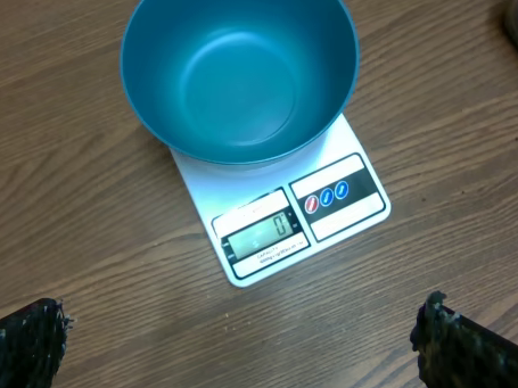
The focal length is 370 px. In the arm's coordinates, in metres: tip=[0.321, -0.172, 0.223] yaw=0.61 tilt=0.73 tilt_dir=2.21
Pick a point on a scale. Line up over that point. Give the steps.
Scale: pixel (346, 216)
Going straight down, the gripper lands at: (249, 301)
Error right in the picture ~ 0.082 m
Error up in the picture ~ 0.071 m
Picture right, in the arm's axes = (cos(yaw), sin(yaw)) = (cos(0.61), sin(0.61)) = (0.820, 0.573)
Picture up, in the arm's axes = (-sin(yaw), cos(yaw)) = (-0.573, 0.820)
Move = error right * picture right + error up * picture up = 0.082 * (0.820, 0.573) + 0.071 * (-0.573, 0.820) = (0.027, 0.105) m
Target = tip + move = (0.321, -0.172) + (0.027, 0.105) = (0.348, -0.067) m
Distance to move = sqrt(0.027**2 + 0.105**2) = 0.108 m
Lined up before moving (within 0.02 m)? 0.108 >= 0.02, so no
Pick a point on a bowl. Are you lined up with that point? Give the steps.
Bowl: pixel (164, 52)
Going straight down, the gripper lands at: (249, 301)
Error right in the picture ~ -0.070 m
Error up in the picture ~ 0.194 m
Picture right, in the arm's axes = (cos(yaw), sin(yaw)) = (cos(0.61), sin(0.61)) = (0.820, 0.573)
Picture up, in the arm's axes = (-sin(yaw), cos(yaw)) = (-0.573, 0.820)
Move = error right * picture right + error up * picture up = -0.070 * (0.820, 0.573) + 0.194 * (-0.573, 0.820) = (-0.169, 0.119) m
Target = tip + move = (0.321, -0.172) + (-0.169, 0.119) = (0.152, -0.053) m
Distance to move = sqrt((-0.169)**2 + 0.119**2) = 0.207 m
Lined up (within 0.02 m)? 0.207 >= 0.02, so no
